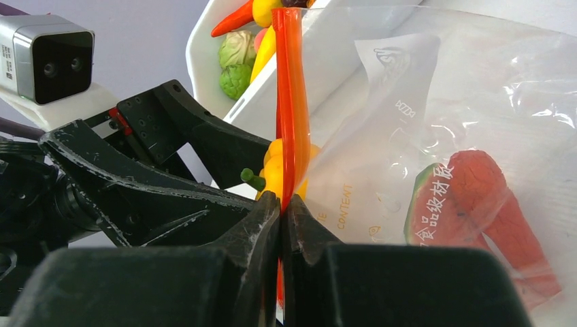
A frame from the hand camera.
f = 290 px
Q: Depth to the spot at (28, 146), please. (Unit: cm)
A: 20.4 centimeters
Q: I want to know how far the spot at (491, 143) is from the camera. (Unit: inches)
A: 11.7 inches
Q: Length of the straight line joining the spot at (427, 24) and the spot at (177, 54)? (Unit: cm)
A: 51.7 centimeters
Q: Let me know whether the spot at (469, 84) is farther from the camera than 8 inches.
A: yes
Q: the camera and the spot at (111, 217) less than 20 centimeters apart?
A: yes
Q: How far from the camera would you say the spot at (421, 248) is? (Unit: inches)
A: 1.3 inches
